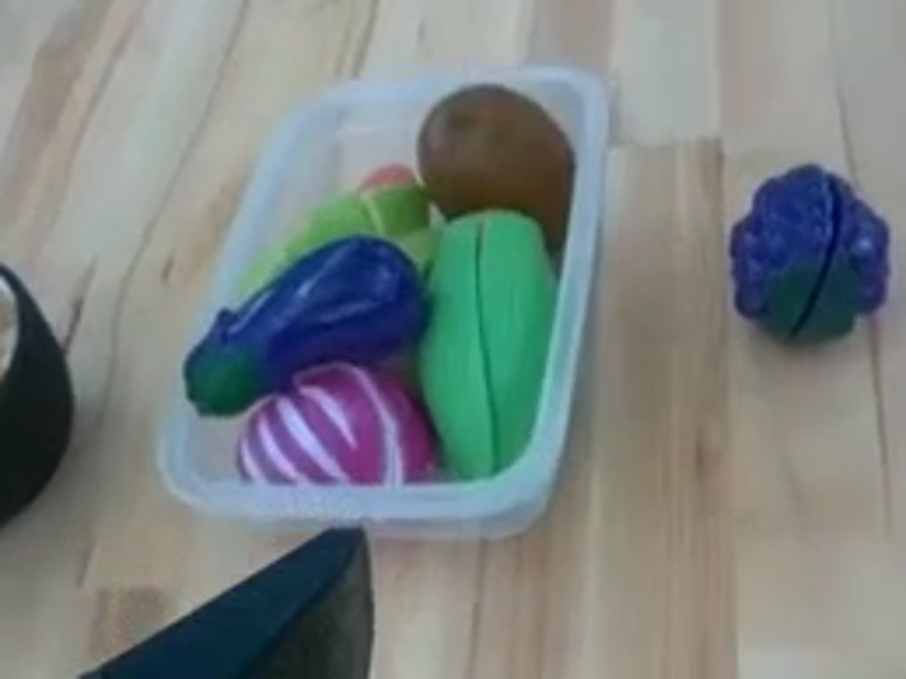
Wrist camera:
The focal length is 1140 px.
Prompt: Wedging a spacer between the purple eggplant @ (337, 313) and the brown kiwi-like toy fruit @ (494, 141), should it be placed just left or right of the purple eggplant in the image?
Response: Right.

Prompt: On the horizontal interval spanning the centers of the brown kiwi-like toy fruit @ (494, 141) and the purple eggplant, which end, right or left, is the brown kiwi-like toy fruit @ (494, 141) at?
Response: Right.

